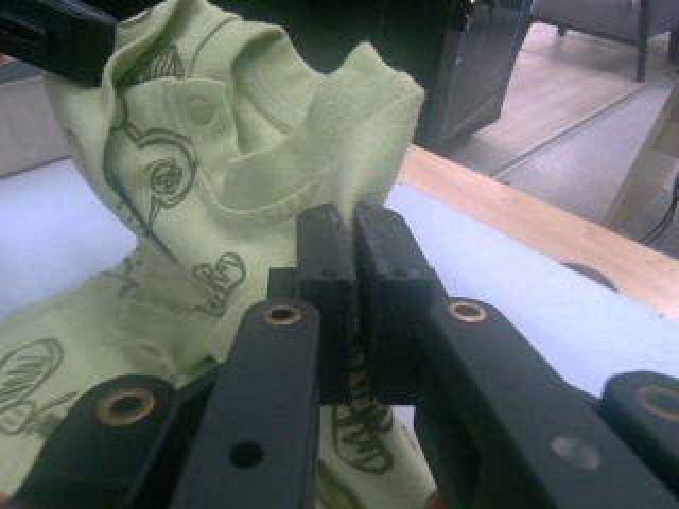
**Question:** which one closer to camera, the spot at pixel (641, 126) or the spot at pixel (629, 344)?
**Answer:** spot at pixel (629, 344)

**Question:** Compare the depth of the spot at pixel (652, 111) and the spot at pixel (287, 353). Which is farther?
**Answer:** spot at pixel (652, 111)

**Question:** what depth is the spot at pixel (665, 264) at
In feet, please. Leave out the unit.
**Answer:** 1.2

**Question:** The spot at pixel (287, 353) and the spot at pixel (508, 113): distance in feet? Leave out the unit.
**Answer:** 8.2

